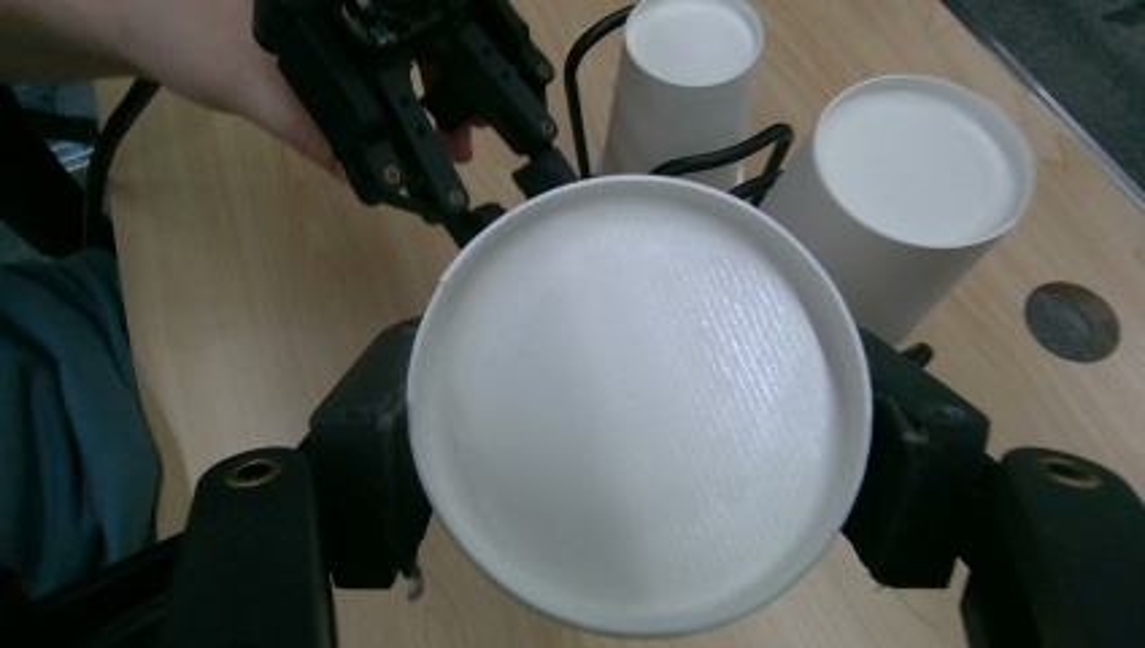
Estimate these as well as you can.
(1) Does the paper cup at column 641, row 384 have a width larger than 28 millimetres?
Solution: Yes
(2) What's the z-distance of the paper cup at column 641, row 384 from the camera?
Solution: 7.5 centimetres
